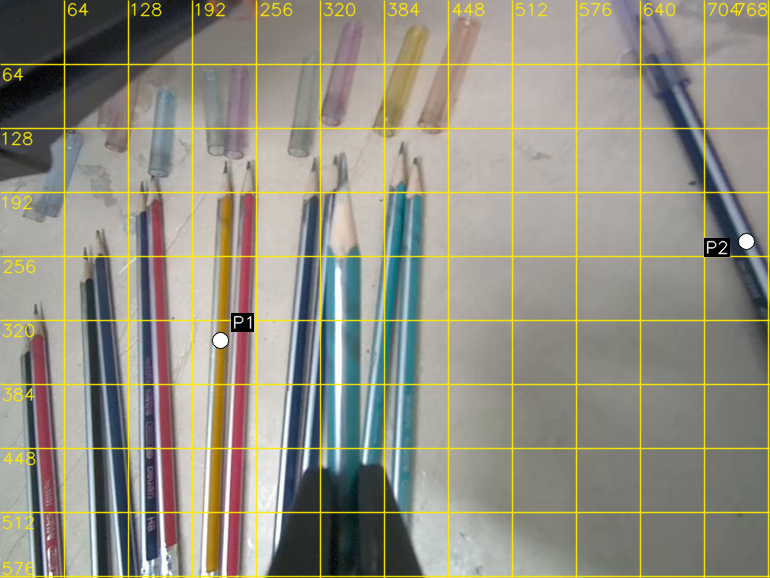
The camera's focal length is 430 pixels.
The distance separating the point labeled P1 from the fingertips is five inches.
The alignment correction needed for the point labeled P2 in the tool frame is five inches to the right and one inch up.
